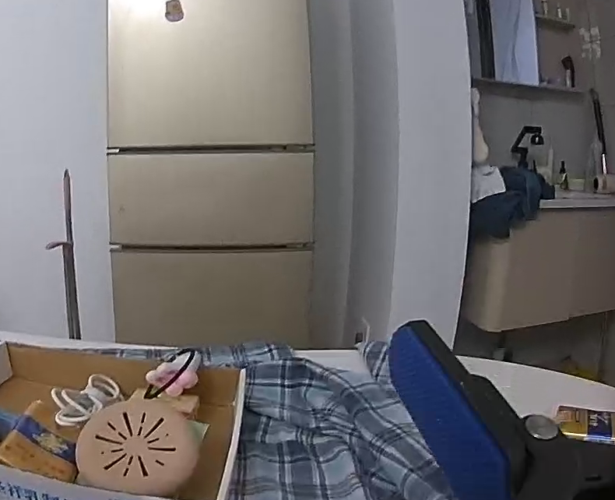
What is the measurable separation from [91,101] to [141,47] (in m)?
0.585

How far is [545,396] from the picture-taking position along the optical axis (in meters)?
0.449

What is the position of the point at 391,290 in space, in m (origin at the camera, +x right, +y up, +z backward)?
(0.252, -0.120, -1.401)

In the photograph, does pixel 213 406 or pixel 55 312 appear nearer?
pixel 213 406

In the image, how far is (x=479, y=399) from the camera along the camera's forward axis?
0.085m

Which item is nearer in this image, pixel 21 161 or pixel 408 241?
pixel 408 241

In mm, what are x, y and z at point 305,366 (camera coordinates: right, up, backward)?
(1, -111, -453)

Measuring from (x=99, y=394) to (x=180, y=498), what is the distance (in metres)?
0.123

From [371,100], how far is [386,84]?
0.139 metres

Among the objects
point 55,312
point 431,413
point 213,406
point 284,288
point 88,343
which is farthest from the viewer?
point 55,312

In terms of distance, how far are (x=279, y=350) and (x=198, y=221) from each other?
694 mm

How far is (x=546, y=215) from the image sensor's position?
1.400 m

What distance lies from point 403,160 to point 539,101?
3.139ft

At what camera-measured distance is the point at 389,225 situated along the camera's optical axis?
142.3 cm

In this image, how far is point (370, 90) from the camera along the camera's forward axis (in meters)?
1.518

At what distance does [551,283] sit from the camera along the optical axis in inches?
58.26

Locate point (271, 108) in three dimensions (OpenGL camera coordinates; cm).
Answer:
(-8.4, 34.8, -115.1)

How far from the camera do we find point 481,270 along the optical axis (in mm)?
1483

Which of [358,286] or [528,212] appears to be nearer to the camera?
[528,212]

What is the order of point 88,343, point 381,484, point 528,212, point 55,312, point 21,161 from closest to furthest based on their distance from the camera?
1. point 381,484
2. point 88,343
3. point 528,212
4. point 21,161
5. point 55,312

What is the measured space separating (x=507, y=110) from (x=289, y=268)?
3.930 ft

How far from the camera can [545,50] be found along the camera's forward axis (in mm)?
1784

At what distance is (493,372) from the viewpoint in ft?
1.678
